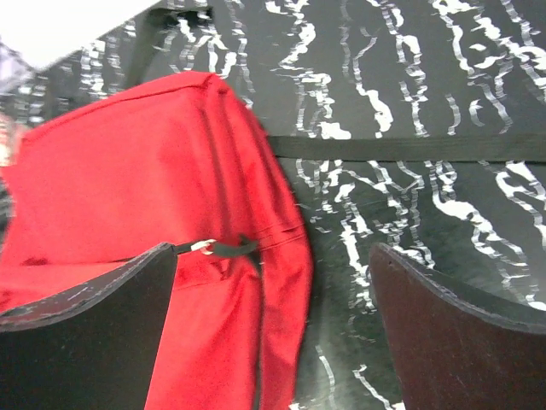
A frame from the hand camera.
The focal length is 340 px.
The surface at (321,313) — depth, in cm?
Looks like 31.8 cm.

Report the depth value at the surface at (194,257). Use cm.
Roughly 27.7 cm.

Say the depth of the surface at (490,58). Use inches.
The surface at (490,58) sits about 12.8 in away.

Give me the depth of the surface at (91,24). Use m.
Roughly 0.551 m from the viewpoint.

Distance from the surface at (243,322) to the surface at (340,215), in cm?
It's about 13.9 cm.

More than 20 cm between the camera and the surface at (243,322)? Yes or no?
Yes

